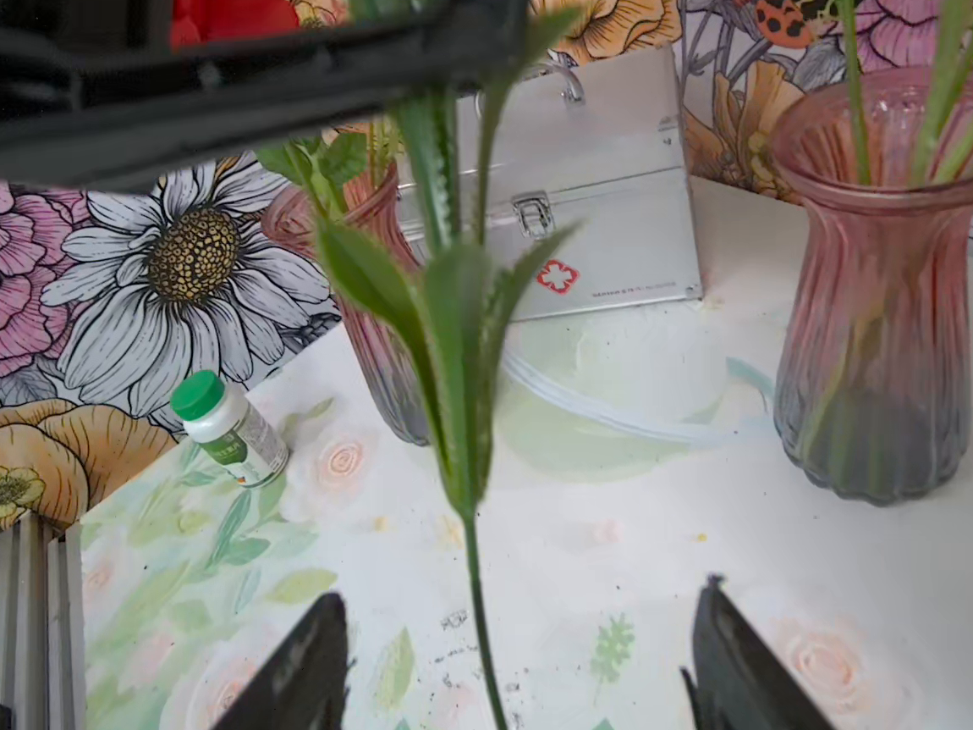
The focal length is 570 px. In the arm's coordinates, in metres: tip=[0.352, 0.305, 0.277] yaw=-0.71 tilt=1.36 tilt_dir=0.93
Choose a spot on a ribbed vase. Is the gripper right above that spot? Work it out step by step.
Ribbed vase: pixel (872, 303)
Where the gripper would land: below the picture
Offset right in the picture ≈ 0.133 m
Offset up in the picture ≈ 0.161 m
Picture right, in the arm's axes = (cos(yaw), sin(yaw)) = (cos(-0.71), sin(-0.71)) = (0.758, -0.652)
Picture up, in the arm's axes = (-sin(yaw), cos(yaw)) = (0.652, 0.758)
Move = offset right × picture right + offset up × picture up = 0.133 × (0.758, -0.652) + 0.161 × (0.652, 0.758) = (0.206, 0.035) m
Goal = tip + move = (0.352, 0.305) + (0.206, 0.035) = (0.558, 0.340) m
Length of the move = √(0.206² + 0.035²) = 0.209 m
Lined up (within 0.02 m)? 0.209 ≥ 0.02, so no
